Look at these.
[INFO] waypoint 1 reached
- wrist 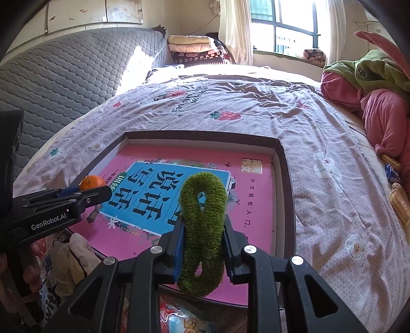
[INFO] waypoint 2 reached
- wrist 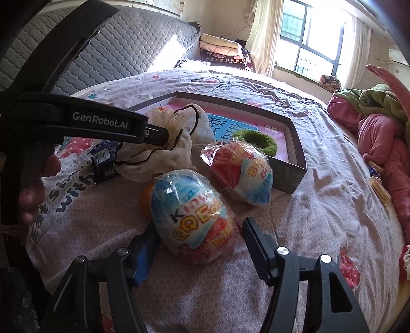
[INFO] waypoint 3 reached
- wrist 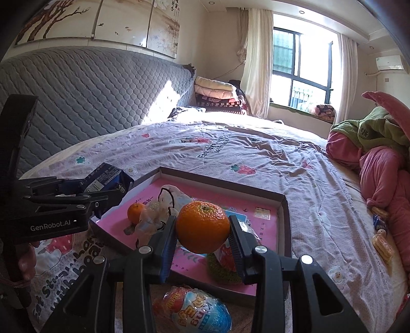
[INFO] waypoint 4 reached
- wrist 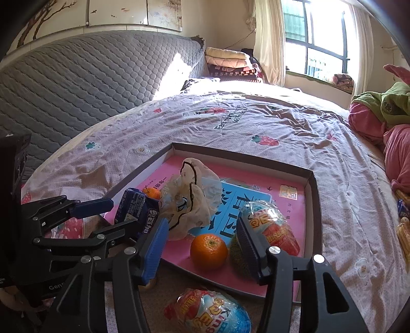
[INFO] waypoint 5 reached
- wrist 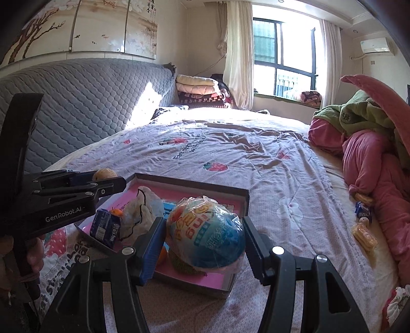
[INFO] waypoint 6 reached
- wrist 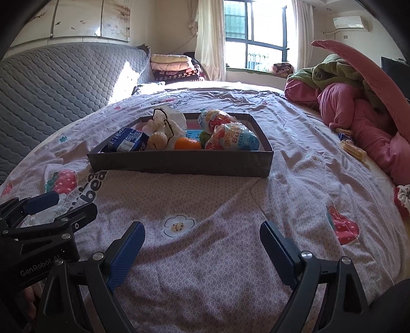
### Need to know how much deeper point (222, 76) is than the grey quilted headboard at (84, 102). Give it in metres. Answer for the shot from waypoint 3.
1.730 m

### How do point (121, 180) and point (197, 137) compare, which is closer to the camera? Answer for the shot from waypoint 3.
Point (121, 180)

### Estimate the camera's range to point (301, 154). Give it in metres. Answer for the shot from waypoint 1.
0.236 m

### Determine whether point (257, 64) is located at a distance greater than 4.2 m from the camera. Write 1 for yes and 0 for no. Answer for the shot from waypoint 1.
0

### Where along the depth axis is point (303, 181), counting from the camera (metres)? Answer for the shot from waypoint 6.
0.200 m

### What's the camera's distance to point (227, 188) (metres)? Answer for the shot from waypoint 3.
0.334 m

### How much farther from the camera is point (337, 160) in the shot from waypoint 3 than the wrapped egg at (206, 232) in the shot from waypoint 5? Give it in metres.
0.516 m

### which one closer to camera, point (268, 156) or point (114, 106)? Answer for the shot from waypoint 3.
Point (268, 156)

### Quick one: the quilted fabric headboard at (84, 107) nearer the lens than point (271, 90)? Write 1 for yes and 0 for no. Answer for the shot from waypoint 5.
1

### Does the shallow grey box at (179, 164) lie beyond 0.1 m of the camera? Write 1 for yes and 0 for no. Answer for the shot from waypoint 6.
1

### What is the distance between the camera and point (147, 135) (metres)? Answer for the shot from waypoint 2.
0.125 m

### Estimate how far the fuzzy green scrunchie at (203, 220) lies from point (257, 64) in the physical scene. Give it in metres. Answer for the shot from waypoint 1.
2.744 m

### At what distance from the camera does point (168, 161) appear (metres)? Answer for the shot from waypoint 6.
0.207 m

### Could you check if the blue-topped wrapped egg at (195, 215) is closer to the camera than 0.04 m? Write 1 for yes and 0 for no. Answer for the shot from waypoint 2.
0

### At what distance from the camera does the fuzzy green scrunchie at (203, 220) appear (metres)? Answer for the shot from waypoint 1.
0.098 m

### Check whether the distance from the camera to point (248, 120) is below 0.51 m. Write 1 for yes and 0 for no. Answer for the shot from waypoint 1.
1

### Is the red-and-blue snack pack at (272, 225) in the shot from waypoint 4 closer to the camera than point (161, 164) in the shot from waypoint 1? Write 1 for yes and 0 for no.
1

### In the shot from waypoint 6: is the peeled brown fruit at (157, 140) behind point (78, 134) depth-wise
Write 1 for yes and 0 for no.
0

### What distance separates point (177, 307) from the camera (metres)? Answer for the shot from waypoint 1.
0.074 m

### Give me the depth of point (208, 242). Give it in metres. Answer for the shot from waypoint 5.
0.091 m

